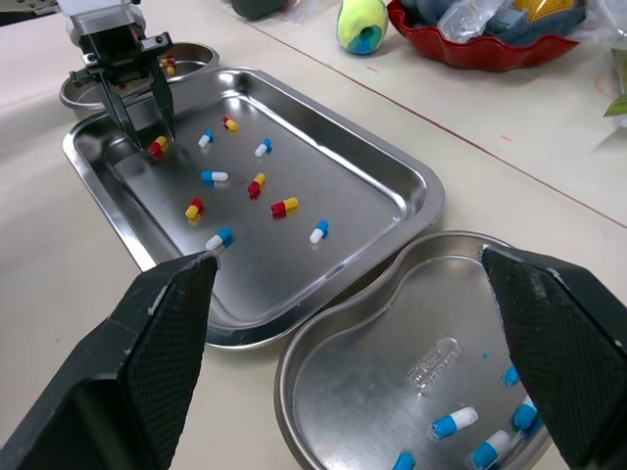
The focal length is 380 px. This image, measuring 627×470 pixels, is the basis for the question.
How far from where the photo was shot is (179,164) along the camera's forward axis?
350 millimetres

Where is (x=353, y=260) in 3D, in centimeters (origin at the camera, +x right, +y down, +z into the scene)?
(2.7, 1.7, 26.4)

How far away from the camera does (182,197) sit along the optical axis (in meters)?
0.32

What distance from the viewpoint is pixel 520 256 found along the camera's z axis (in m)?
0.09

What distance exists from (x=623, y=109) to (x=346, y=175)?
23.0 cm

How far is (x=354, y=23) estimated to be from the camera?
441 mm

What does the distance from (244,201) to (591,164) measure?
295mm

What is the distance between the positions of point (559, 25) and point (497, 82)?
0.08m

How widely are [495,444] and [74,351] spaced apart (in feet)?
0.63

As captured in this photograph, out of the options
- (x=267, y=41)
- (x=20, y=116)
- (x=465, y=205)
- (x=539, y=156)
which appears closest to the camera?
(x=465, y=205)

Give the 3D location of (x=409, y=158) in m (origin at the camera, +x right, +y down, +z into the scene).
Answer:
(0.076, -0.062, 0.302)

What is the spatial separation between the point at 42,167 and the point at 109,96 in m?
0.09

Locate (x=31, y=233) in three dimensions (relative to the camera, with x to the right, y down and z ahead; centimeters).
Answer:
(-21.9, -0.3, 29.2)

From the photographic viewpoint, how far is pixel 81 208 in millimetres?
310

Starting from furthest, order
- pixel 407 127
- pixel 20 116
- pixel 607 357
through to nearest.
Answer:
pixel 20 116 → pixel 407 127 → pixel 607 357

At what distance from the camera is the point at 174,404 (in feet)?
0.24

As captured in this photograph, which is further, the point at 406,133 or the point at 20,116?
the point at 20,116

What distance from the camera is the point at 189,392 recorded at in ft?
0.26

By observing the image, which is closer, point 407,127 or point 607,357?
point 607,357

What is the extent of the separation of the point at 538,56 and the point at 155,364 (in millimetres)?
480

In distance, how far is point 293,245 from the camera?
0.28 meters

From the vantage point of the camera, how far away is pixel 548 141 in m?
0.34

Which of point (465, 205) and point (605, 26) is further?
point (605, 26)
